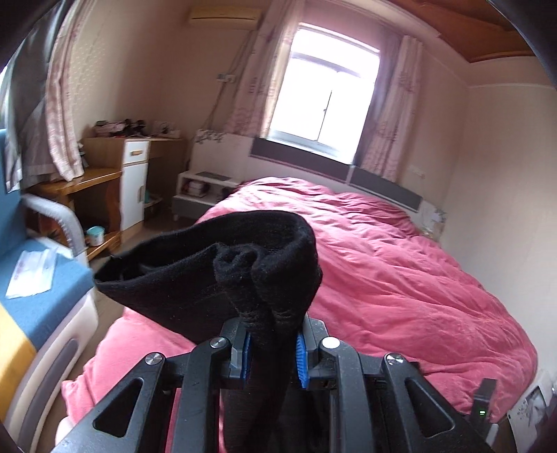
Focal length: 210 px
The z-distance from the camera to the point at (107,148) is 1.03 metres.
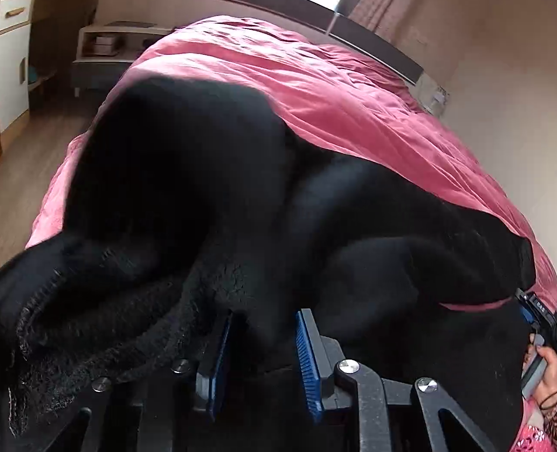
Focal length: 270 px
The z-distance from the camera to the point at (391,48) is 1.64 metres.
